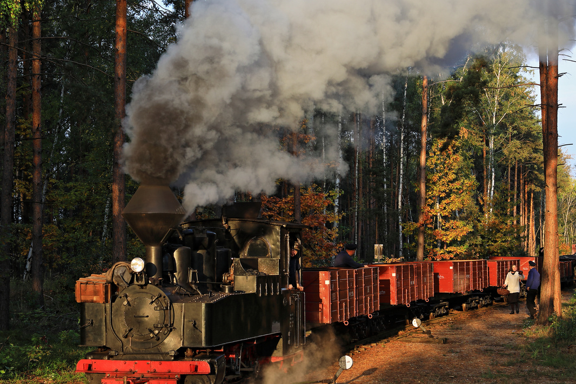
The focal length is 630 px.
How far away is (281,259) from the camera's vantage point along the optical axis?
11.0 meters

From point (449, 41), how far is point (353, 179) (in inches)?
1090

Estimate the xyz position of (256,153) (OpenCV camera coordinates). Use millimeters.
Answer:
(-647, -806, 13125)

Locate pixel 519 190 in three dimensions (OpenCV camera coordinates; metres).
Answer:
(25.41, -0.20, 67.10)

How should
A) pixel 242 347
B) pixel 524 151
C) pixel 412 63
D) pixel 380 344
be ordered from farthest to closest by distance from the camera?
pixel 524 151, pixel 380 344, pixel 412 63, pixel 242 347

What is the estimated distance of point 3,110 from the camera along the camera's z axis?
25.4 m

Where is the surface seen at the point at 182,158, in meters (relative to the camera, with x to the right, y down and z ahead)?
(-1.64, -0.52, 9.92)

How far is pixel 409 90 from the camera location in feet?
128

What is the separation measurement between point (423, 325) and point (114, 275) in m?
13.3

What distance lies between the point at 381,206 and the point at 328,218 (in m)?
18.3

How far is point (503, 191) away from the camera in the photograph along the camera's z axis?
141 ft

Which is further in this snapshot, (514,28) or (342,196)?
(342,196)

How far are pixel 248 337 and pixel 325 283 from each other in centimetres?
334

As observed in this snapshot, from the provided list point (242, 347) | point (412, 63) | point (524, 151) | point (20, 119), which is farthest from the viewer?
point (524, 151)

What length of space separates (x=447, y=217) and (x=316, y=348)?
2355 cm

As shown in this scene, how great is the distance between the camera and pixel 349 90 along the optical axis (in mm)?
12665

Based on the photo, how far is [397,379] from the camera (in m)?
11.5

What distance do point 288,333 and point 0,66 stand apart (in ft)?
67.5

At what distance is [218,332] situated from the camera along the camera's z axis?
8826 mm

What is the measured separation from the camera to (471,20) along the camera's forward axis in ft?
41.4

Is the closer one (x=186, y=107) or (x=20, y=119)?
(x=186, y=107)

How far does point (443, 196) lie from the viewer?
109ft

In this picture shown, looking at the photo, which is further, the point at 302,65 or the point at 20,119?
the point at 20,119
